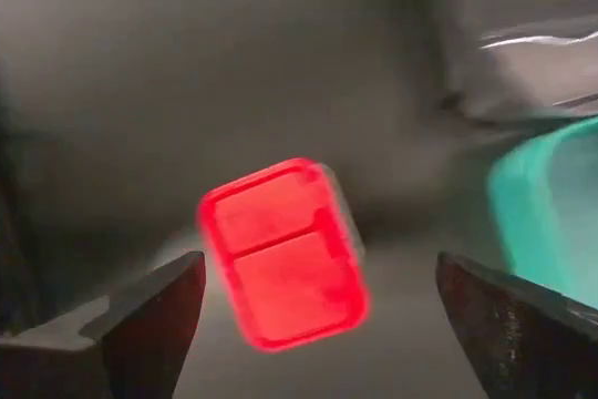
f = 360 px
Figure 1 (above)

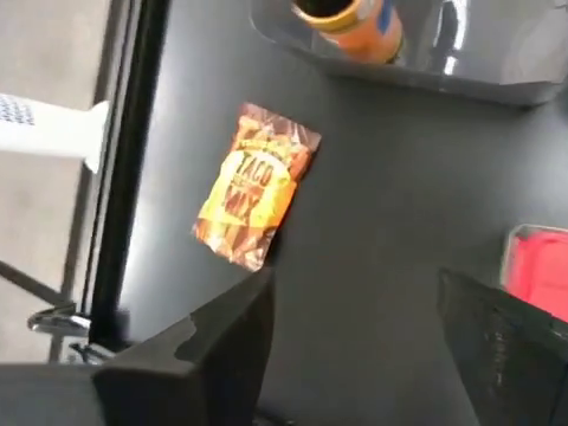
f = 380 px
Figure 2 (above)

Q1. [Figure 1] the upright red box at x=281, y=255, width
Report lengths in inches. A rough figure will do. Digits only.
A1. 2

